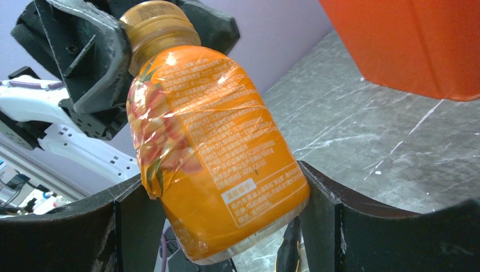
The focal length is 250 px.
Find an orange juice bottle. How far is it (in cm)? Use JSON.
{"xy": [222, 175], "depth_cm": 9.1}
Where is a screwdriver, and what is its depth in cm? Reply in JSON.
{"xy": [290, 249], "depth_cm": 32.3}
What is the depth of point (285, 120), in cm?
61.1
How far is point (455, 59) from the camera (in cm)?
30.7
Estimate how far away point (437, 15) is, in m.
0.278
